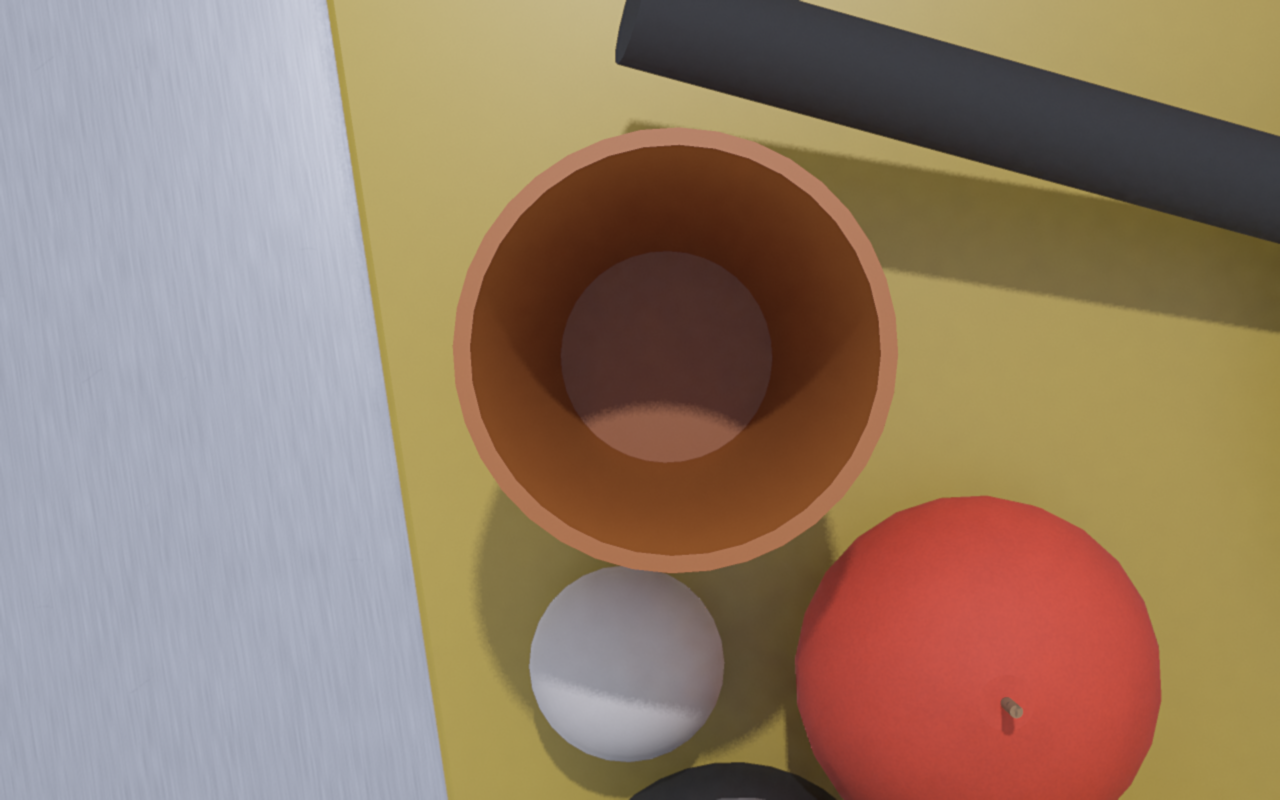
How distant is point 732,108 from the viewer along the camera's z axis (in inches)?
18.15

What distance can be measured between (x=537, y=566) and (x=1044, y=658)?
0.410 feet

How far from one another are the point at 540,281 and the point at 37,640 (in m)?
0.773

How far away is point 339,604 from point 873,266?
2.574ft

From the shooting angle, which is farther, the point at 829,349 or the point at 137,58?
the point at 137,58

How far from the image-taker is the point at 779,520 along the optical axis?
1.158 feet

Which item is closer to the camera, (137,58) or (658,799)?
(658,799)

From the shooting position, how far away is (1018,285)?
46.2cm

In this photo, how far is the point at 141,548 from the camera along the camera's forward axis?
1093 millimetres

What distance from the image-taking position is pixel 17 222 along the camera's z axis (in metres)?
1.091

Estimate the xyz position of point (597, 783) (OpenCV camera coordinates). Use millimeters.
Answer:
(-10, 89, 463)

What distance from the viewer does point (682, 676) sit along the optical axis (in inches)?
16.66

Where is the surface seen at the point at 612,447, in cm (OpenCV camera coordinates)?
(-0.6, 1.1, 45.8)

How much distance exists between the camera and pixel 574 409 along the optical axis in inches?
17.98

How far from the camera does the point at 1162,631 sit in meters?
0.462

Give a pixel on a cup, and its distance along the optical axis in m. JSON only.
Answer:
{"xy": [675, 350], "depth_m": 0.458}

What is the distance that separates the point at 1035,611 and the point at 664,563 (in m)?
0.088

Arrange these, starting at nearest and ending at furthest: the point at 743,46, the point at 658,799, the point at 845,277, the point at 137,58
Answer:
the point at 845,277 → the point at 743,46 → the point at 658,799 → the point at 137,58
